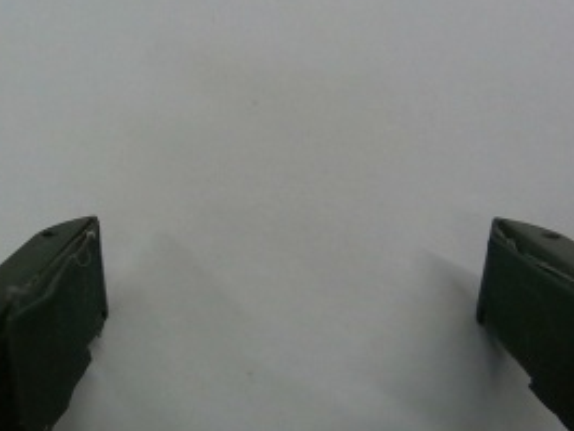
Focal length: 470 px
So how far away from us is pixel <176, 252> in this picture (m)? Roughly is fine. 0.11
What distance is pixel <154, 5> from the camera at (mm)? 151
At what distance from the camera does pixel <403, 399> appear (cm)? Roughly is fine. 10
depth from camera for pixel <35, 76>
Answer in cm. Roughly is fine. 13
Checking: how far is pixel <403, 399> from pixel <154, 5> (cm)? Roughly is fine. 14
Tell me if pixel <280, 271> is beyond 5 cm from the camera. Yes.
